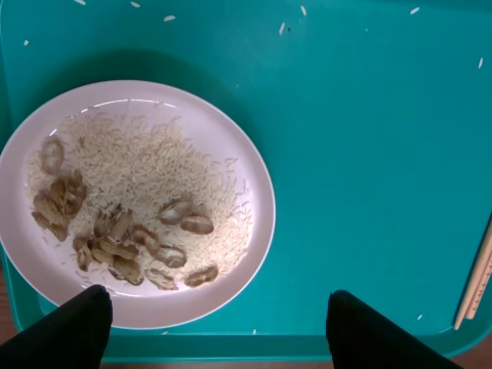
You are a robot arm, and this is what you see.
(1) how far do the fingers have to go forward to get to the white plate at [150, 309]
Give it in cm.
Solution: 12.2
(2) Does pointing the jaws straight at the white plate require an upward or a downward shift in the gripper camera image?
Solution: down
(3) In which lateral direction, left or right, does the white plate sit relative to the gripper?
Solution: left
